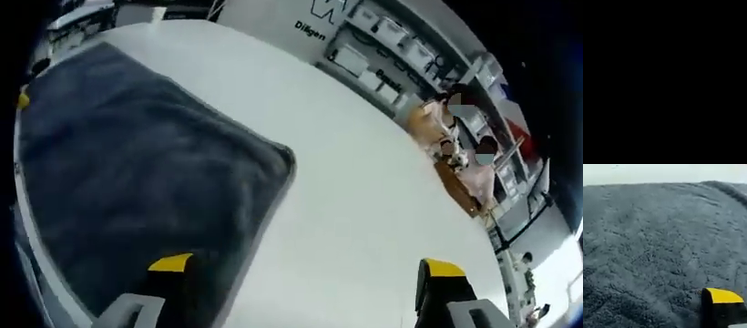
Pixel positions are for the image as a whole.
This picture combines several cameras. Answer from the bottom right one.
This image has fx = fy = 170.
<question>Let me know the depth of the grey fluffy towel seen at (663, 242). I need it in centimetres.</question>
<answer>Somewhere near 19.8 cm.</answer>
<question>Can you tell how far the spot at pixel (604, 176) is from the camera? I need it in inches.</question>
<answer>Estimated at 15.8 in.</answer>
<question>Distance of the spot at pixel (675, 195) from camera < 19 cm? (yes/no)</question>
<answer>No</answer>
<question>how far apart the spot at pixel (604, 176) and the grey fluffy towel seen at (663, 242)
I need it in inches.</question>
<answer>Approximately 12.3 in.</answer>
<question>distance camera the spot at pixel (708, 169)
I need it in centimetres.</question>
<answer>The spot at pixel (708, 169) sits about 63.9 cm away.</answer>
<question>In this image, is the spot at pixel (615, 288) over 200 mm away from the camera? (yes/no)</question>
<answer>No</answer>
